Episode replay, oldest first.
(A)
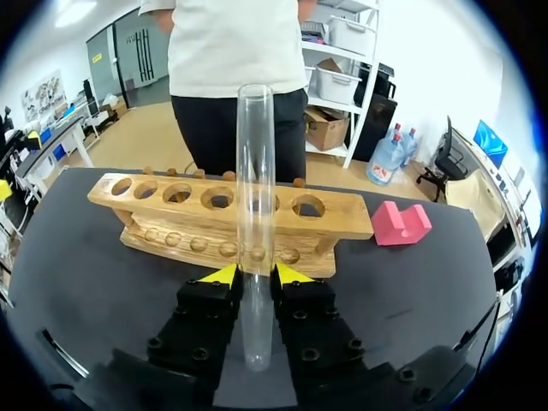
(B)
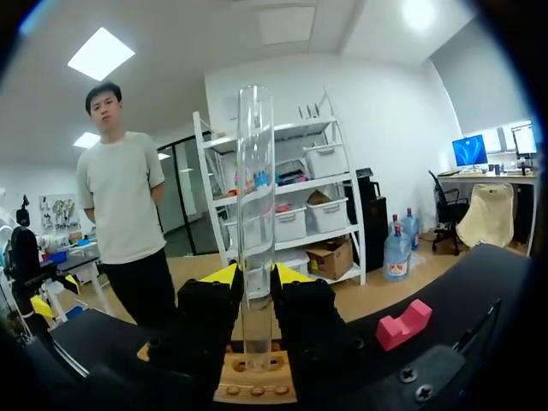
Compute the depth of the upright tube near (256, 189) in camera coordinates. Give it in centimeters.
It's roughly 10.0 centimeters from the lens.
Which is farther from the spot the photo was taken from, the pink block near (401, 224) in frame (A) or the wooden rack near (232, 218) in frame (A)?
The pink block sits farther back.
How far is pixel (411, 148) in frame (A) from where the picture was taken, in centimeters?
It's 133.4 centimeters away.
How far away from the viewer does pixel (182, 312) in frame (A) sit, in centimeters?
Roughly 6.1 centimeters from the viewpoint.
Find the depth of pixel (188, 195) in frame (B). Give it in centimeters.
Around 318.6 centimeters.
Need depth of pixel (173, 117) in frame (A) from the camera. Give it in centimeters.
Pixel (173, 117) in frame (A) sits about 213.2 centimeters away.
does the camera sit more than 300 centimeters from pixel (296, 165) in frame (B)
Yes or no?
No
